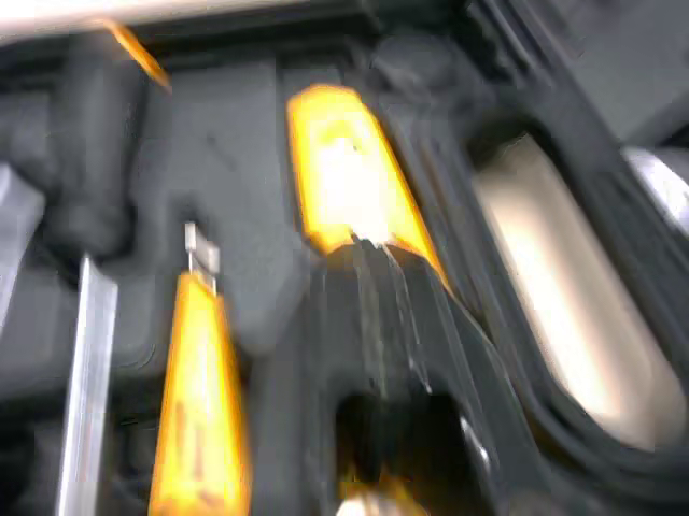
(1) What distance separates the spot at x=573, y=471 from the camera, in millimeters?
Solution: 66 millimeters
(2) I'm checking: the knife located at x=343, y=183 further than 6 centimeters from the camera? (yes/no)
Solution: Yes
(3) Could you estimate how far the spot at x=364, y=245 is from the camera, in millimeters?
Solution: 69 millimeters
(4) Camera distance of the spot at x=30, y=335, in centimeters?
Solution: 9.3 centimeters
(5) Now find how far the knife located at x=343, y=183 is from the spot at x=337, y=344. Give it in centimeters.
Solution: 4.9 centimeters
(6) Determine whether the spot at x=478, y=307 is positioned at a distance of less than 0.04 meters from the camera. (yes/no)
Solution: No
